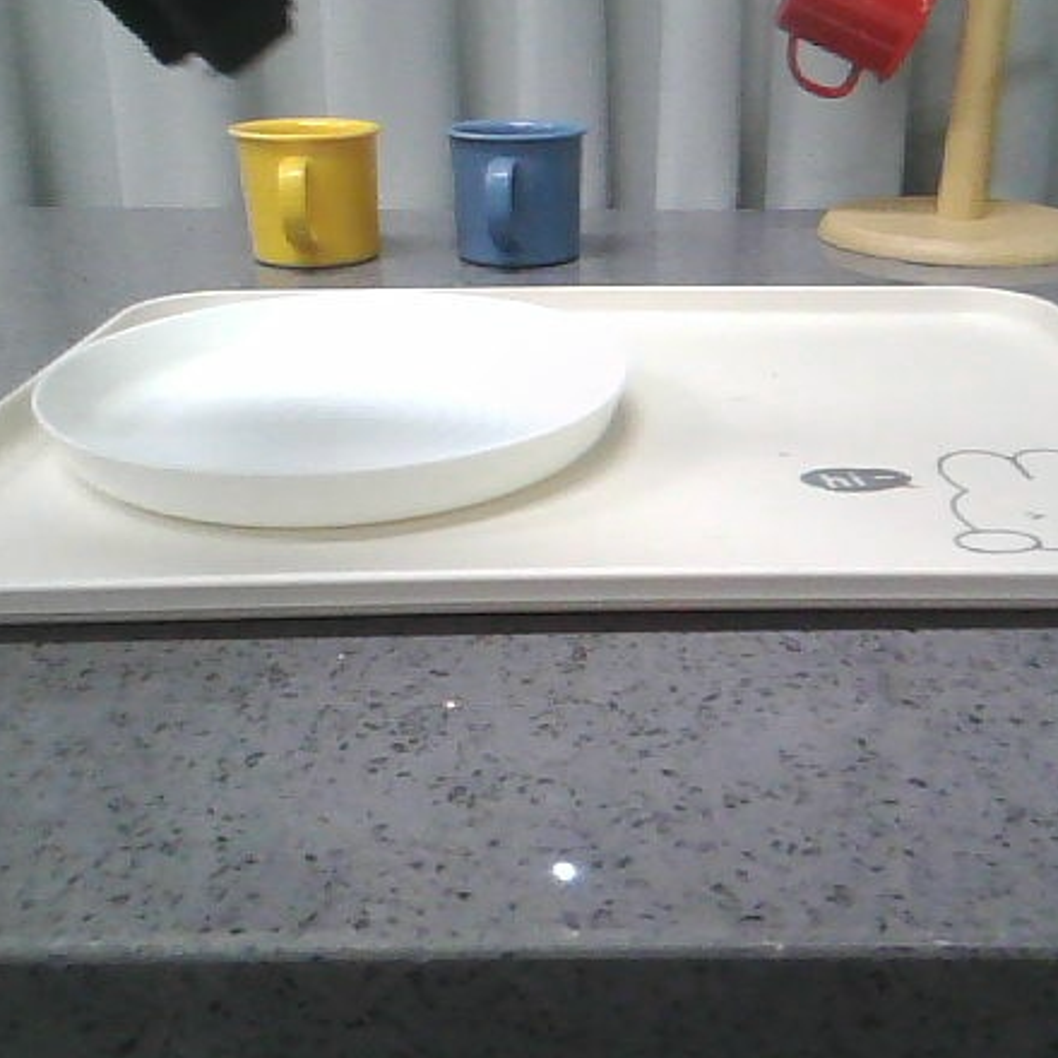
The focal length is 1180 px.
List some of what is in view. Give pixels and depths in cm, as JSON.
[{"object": "red enamel mug", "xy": [864, 6], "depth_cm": 61.0}, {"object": "wooden mug tree stand", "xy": [965, 224], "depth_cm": 66.7}]
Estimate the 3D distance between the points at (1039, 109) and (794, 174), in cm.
16.1
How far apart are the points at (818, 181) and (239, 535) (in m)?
0.567
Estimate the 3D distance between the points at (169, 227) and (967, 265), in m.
0.506
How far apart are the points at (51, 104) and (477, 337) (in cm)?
53.4
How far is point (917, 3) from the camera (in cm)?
60.7
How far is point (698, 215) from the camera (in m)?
0.773
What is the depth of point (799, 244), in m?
0.792
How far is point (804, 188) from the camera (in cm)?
78.0
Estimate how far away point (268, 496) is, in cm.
30.0
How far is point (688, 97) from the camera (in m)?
0.743
